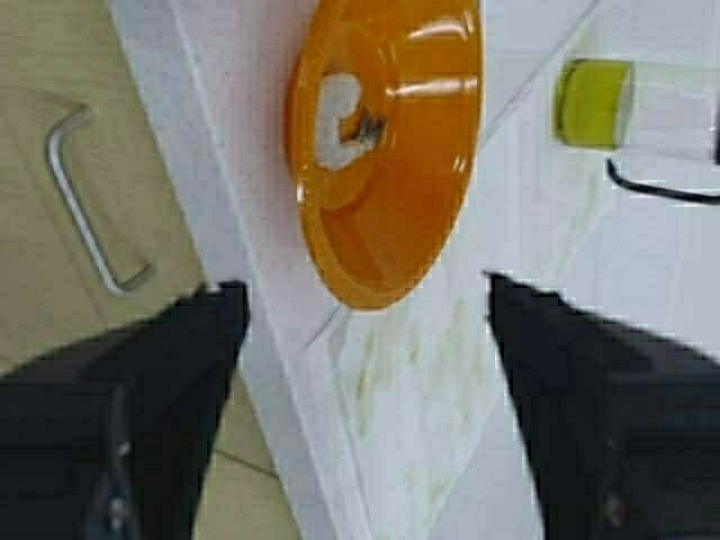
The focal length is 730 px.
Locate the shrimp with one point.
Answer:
[333, 118]

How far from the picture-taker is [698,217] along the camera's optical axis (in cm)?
90.4

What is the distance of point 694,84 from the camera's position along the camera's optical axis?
1.992ft

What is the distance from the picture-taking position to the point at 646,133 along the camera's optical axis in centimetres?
62.7

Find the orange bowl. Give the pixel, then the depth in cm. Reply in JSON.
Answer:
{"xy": [388, 168], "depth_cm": 40.7}

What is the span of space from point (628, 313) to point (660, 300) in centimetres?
5.2

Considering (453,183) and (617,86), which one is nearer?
(453,183)

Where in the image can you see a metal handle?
(78,207)

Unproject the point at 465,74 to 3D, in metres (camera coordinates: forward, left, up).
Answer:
(0.392, -0.039, 0.096)

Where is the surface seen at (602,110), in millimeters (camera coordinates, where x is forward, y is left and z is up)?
(639, -185, 124)

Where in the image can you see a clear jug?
(664, 108)

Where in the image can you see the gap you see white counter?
(416, 383)

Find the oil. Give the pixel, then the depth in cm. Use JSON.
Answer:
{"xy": [596, 105], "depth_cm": 64.1}

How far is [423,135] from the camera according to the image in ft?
1.330

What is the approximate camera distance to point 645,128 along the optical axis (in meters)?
0.626

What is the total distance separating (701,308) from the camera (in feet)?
3.162

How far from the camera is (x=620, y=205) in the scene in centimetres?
94.0

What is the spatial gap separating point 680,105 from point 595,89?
74 mm

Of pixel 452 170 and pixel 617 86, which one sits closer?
pixel 452 170

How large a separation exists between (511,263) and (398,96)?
274mm

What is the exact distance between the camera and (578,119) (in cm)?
65.5

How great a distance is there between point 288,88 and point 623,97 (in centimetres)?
40.1
